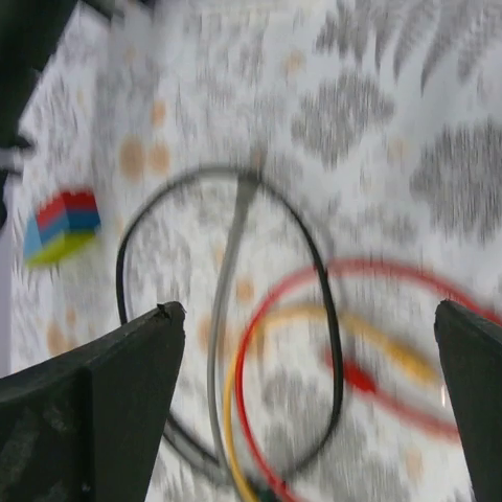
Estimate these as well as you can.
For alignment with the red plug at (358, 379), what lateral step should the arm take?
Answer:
1.2 in right
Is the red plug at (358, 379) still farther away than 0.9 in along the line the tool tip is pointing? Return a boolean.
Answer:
true
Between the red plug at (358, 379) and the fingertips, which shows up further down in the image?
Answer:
the red plug at (358, 379)
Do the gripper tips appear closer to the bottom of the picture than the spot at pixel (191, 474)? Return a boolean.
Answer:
false
